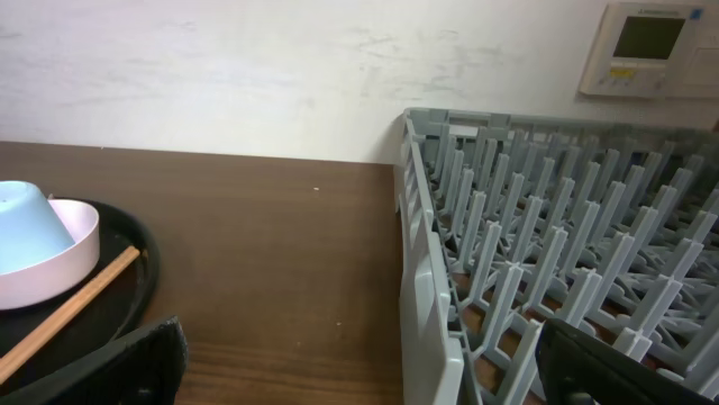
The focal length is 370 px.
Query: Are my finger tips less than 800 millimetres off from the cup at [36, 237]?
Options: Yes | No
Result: Yes
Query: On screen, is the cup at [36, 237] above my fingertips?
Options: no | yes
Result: yes
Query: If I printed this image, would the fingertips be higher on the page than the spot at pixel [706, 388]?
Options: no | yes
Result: yes
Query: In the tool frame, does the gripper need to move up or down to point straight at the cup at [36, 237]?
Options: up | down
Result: down
